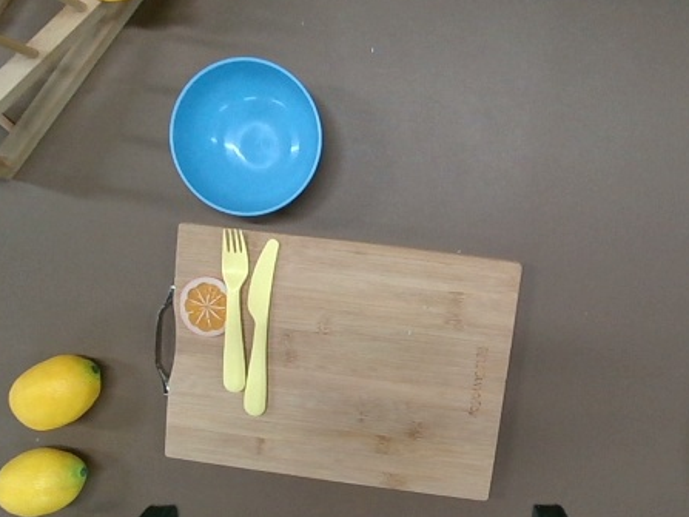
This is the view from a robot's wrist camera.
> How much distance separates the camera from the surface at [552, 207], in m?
0.553 meters
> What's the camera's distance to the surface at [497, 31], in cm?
55.0 centimeters
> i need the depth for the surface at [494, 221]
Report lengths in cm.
56.1 centimeters
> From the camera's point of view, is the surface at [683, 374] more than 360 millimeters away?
yes
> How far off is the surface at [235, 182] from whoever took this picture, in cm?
57.7 centimeters
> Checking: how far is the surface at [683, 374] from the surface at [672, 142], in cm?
22.0 centimeters
